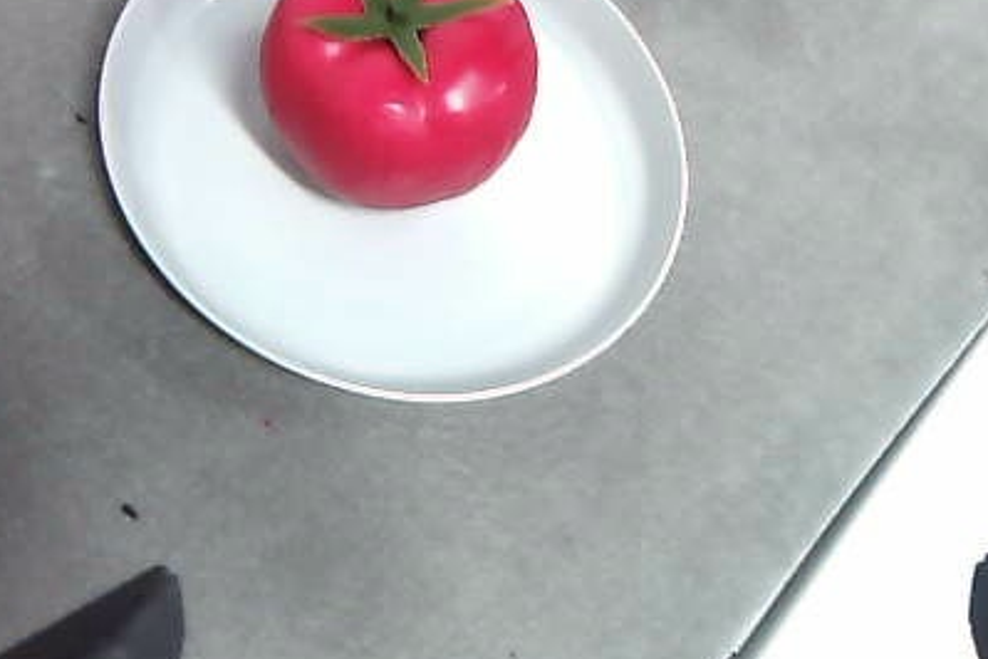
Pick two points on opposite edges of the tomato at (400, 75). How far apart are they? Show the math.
True size: about 7.9 cm
Opposite edges: (261, 75), (536, 75)
Size in pixels = 536 - 261 = 275 px
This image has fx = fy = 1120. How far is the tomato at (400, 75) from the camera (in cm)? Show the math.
Depth = focal length * true size / size in pixels = 1120 * 7.9 / 275 = 32.2 cm
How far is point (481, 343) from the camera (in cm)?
35.4
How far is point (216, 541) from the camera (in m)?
0.308
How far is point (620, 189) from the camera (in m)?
0.393
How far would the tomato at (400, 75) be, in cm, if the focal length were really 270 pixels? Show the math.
Depth = focal length * true size / size in pixels = 270 * 7.9 / 275 = 7.8 cm
